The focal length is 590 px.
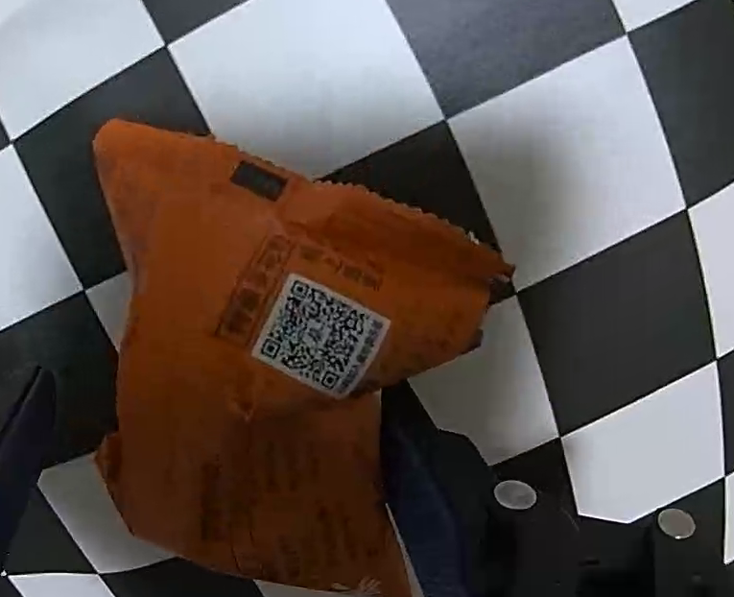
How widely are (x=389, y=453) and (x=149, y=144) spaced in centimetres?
7.1

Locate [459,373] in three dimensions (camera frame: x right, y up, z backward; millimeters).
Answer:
(20, -16, -124)

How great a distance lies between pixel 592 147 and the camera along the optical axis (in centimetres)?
11.0

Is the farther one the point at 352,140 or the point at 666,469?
the point at 666,469

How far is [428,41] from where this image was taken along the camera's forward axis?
10.3cm

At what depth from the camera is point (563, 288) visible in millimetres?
118

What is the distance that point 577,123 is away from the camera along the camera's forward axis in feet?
0.356

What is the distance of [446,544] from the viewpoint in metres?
0.085

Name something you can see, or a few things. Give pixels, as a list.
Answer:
- orange bag [270,370]

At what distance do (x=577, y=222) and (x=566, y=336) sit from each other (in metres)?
0.024

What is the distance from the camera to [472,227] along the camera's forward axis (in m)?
0.114

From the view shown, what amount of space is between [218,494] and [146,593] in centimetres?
6.8

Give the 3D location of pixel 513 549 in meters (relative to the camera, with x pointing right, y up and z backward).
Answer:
(0.023, -0.036, -0.078)

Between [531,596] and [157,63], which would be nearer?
[531,596]

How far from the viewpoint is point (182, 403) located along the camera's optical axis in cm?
10.7

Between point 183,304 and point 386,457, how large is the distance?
0.154 feet

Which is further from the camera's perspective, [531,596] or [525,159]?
[525,159]

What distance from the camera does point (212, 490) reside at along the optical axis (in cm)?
11.0
